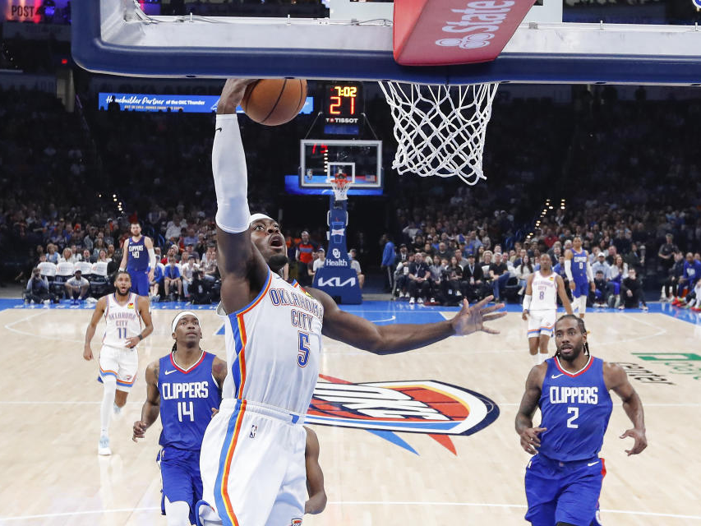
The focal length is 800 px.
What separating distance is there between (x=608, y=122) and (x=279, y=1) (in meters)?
24.5

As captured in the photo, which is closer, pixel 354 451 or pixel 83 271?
pixel 354 451

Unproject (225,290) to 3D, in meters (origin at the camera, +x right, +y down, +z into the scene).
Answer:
(-0.42, 0.09, 2.70)

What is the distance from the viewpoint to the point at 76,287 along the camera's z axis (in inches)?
737

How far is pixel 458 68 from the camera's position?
3.47 metres

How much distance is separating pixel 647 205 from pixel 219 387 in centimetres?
2159

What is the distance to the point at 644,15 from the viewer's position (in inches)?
146

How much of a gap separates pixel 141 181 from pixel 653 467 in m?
22.1

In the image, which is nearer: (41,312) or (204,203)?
(41,312)

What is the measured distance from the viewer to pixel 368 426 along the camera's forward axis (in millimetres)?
7846

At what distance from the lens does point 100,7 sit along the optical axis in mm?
3176

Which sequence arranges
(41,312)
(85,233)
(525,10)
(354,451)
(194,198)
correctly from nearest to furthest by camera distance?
(525,10), (354,451), (41,312), (85,233), (194,198)

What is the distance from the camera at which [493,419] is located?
322 inches

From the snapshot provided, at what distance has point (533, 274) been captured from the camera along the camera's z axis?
35.2ft

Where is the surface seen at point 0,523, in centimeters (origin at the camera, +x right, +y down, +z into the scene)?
(-232, 172, 535)

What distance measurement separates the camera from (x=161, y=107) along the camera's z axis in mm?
25787

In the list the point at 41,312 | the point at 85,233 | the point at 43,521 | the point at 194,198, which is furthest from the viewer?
the point at 194,198

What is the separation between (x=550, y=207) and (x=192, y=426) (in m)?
21.9

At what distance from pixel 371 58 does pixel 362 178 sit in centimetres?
1402

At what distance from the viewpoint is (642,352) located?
12.4m

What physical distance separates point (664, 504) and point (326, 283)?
12.8 m

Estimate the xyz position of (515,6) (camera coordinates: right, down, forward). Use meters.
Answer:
(0.63, -0.97, 3.03)

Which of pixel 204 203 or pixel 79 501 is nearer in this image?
pixel 79 501
